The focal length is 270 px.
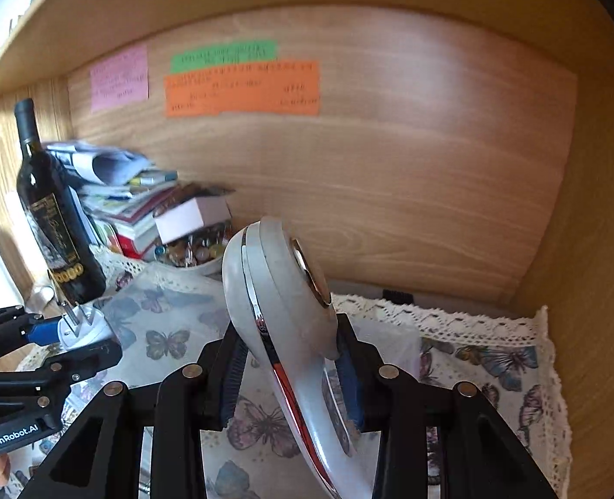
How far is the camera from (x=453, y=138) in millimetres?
236

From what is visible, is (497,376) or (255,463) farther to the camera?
(497,376)

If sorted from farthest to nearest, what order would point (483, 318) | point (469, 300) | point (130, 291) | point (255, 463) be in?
point (469, 300) → point (130, 291) → point (483, 318) → point (255, 463)

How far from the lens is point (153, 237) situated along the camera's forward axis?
30.3 centimetres

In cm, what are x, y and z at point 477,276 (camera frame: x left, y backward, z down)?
(-23.3, -31.0, 3.5)

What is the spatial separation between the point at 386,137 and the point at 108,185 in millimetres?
334

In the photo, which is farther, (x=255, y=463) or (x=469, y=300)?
(x=469, y=300)

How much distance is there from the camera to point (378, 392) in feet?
0.234

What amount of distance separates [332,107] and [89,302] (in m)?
0.380

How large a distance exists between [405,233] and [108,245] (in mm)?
383

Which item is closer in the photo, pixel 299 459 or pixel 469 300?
pixel 299 459

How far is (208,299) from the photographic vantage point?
0.298 meters

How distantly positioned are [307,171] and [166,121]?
208 mm

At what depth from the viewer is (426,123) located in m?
0.237

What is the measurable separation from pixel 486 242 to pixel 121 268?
47.9cm

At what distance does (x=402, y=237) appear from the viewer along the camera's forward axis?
0.314m

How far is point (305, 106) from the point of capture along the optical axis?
25.9 centimetres

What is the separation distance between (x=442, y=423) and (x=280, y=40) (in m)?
0.324

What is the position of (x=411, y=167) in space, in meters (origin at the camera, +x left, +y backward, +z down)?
(-0.115, -0.268, -0.089)

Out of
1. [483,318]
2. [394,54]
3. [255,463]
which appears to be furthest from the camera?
[483,318]

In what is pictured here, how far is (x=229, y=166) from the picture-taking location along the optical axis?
0.316 meters

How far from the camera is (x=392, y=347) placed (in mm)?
255

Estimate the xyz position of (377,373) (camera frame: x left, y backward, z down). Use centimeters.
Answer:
(-2.3, -7.8, 4.0)
